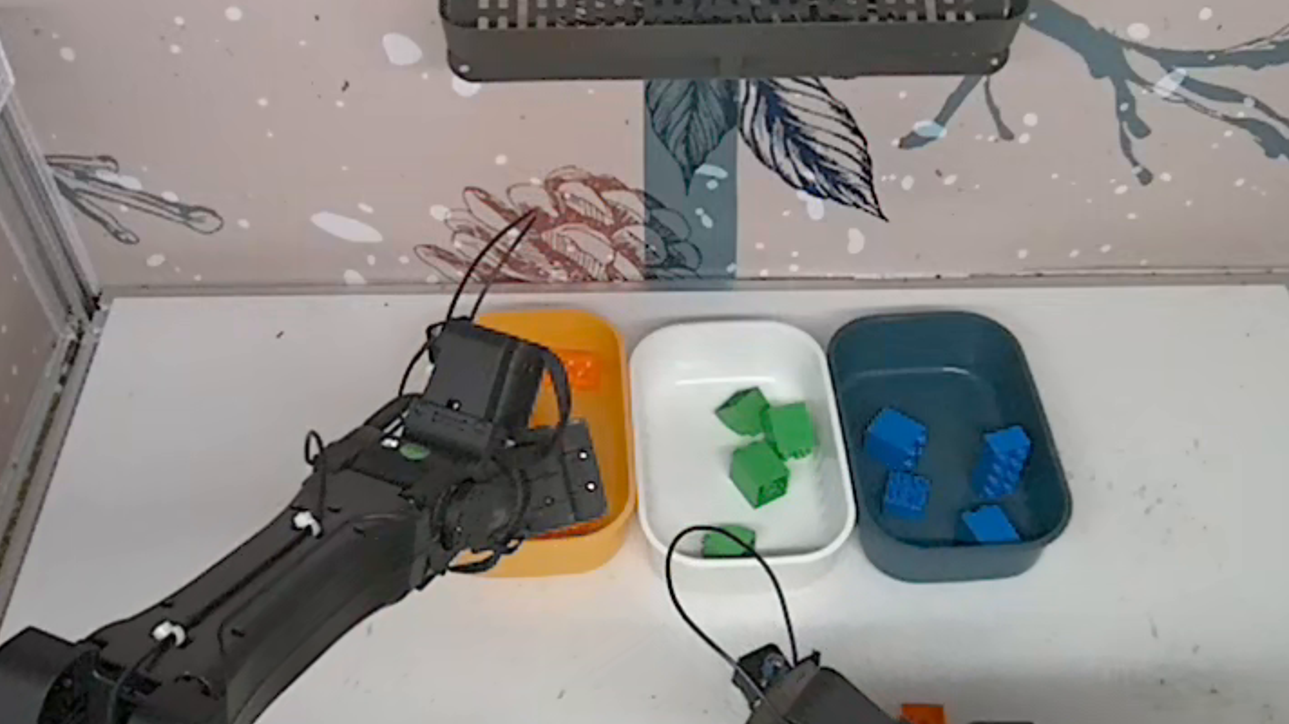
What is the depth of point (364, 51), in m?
1.095
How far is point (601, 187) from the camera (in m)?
1.208
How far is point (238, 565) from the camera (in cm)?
57.1
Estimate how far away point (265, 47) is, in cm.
109.0
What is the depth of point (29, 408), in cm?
120.9
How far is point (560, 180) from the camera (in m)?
1.194
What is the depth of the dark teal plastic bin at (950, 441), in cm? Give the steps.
Edges: (845, 460), (1055, 422)
Actual size ≈ 17.0 cm
Size in the image = √((1055 − 845)² + (460 − 422)²) = 213 px
Focal length ≈ 1320 px
Depth = focal length × actual size ÷ size in the image = 1320 × 17.0 ÷ 213 = 105.4 cm
